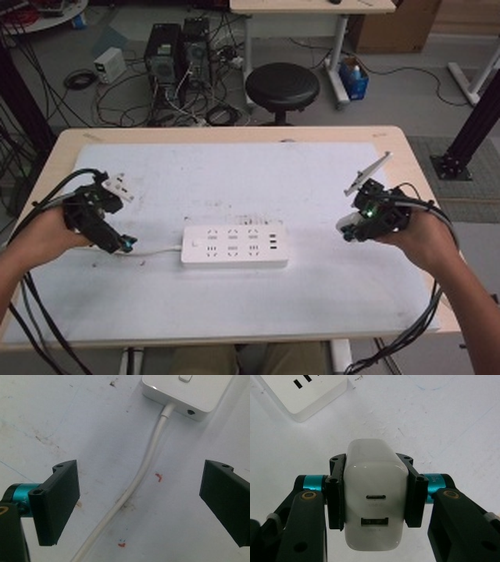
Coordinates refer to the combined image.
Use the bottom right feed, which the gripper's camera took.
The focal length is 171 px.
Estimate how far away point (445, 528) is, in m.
0.06
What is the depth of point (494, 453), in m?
0.25
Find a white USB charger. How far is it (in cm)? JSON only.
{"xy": [374, 500], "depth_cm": 8.5}
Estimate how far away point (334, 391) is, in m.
0.21
